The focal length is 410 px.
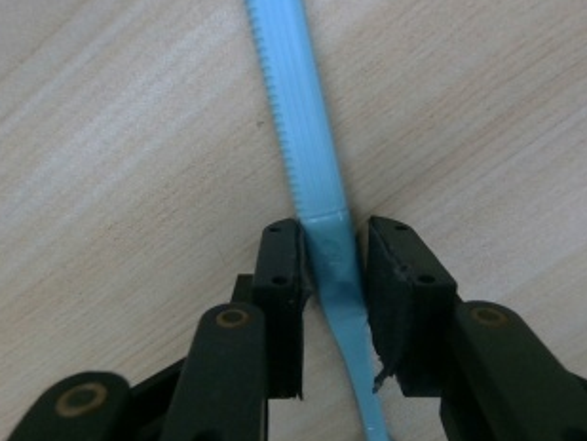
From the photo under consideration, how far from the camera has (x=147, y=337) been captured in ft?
0.381

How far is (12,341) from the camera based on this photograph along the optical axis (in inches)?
4.61

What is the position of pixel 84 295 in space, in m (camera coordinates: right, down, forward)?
(-0.057, 0.021, 0.113)

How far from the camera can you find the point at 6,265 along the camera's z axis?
11.1cm

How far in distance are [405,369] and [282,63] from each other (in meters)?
0.067

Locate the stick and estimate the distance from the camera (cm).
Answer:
(295, 99), 8.8 cm

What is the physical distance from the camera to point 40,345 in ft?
0.385

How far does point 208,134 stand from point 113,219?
0.034 metres

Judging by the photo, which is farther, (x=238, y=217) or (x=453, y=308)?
(x=238, y=217)

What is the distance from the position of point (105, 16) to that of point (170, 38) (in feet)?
0.051

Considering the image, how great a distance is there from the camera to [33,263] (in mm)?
111

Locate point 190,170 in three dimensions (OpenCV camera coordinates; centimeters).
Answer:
(-2.6, -1.3, 10.5)

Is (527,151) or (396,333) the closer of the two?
(396,333)

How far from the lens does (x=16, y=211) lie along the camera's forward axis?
4.25 inches

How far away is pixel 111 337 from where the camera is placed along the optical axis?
0.381 feet

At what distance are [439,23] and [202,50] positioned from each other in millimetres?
56

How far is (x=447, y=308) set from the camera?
0.068 m
